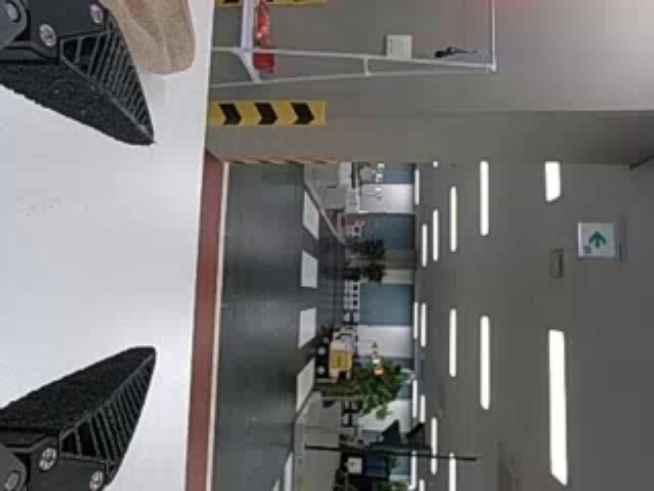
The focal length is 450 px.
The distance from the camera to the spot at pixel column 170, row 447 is 0.54 m.
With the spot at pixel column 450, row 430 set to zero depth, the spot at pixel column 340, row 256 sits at 3.49 m.
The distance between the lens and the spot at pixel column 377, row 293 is 11.93 m.
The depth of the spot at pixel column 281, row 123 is 2.31 m.
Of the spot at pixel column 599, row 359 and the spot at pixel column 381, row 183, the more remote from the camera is the spot at pixel column 381, row 183.
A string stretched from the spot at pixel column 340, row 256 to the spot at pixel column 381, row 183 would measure 2.26 m.
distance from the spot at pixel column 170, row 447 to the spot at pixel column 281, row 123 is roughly 1.98 m
